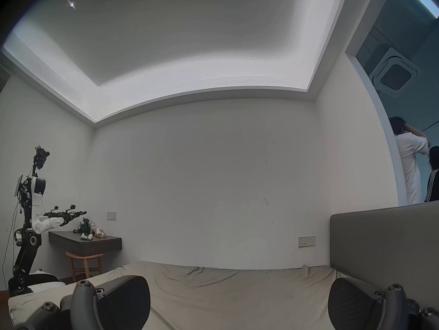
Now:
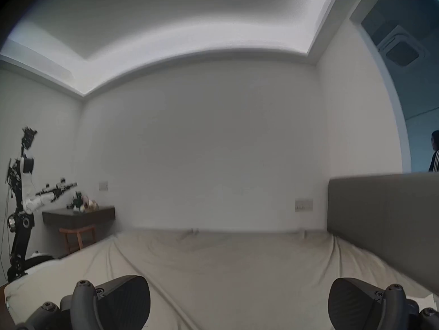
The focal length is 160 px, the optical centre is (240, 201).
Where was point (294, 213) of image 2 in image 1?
[297, 249]
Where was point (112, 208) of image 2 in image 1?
[119, 239]
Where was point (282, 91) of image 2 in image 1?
[284, 131]
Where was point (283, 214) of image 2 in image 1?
[287, 251]
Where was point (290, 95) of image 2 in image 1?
[292, 135]
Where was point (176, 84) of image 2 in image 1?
[184, 123]
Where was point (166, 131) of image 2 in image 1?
[175, 169]
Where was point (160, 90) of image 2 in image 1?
[169, 128]
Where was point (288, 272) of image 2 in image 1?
[291, 308]
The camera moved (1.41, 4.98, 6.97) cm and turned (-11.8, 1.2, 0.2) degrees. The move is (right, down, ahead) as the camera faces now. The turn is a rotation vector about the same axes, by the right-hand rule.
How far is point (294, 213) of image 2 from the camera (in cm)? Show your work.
Match in image 1: (297, 249)
Lens distortion: small
Corrected for the turn = (297, 249) rotated by (11.8, -1.2, -0.2) degrees = (291, 214)
Disparity in x = 291 − 294 = -3 px, too small to triangulate
Estimated depth ≈ 145.9 cm
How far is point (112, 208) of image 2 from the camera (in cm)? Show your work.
Match in image 1: (119, 239)
Lens distortion: too large to triangulate
Estimated depth ≈ 145.3 cm
